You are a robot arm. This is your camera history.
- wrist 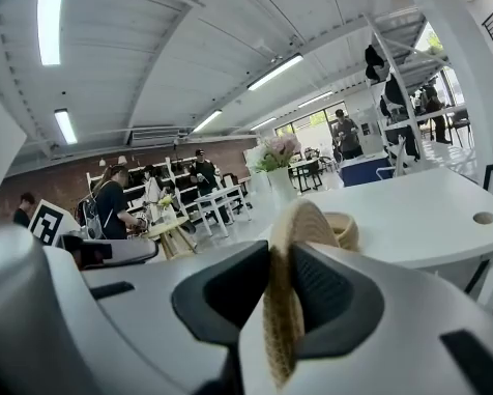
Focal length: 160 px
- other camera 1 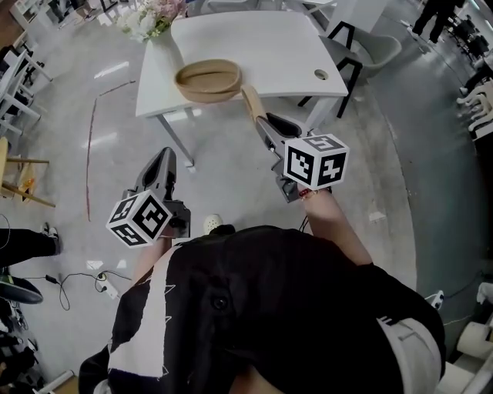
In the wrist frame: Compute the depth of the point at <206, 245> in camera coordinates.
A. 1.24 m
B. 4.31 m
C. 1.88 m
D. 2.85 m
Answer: D.
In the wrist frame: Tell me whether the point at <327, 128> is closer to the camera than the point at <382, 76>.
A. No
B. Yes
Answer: A.
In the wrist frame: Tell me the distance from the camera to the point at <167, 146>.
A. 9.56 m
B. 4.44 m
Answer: B.
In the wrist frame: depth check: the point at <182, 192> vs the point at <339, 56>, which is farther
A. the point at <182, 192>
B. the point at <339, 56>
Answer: A.
